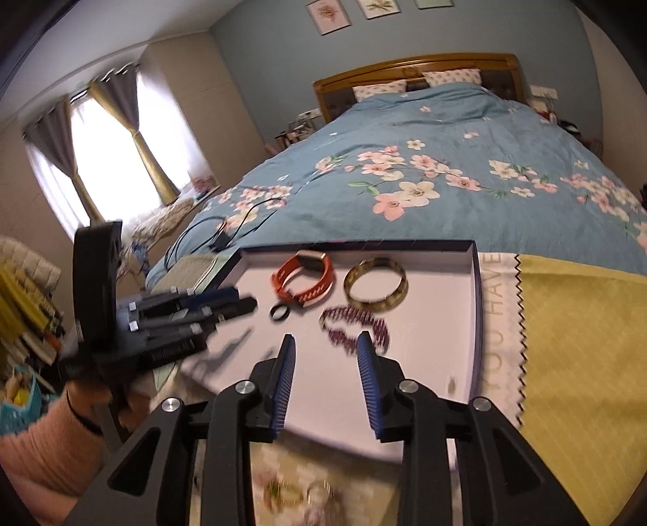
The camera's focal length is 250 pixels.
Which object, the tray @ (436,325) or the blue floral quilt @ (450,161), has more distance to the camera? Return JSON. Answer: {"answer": "blue floral quilt"}
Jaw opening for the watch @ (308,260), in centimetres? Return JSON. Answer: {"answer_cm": 6.6}
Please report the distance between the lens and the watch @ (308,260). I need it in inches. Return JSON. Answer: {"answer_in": 11.0}
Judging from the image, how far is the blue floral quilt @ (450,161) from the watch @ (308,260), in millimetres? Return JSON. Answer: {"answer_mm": 580}
